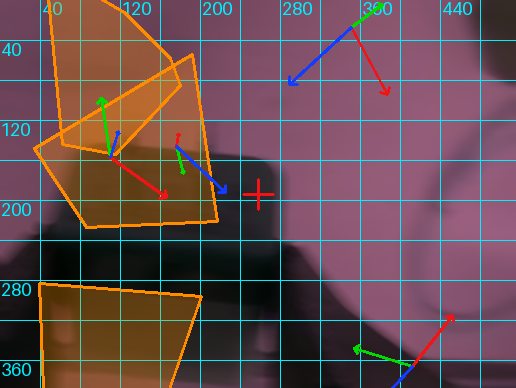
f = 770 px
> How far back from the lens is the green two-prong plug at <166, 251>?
Around 5.4 inches
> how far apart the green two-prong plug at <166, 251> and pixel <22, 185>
Around 4.8 inches
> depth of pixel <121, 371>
Around 6.4 inches
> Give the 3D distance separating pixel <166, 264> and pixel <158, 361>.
Around 1.1 inches
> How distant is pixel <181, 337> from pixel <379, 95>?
Around 6.6 inches
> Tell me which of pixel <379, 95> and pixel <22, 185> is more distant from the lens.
Pixel <379, 95>
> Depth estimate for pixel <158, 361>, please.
Around 6.2 inches
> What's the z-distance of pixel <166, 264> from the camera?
Around 5.5 inches
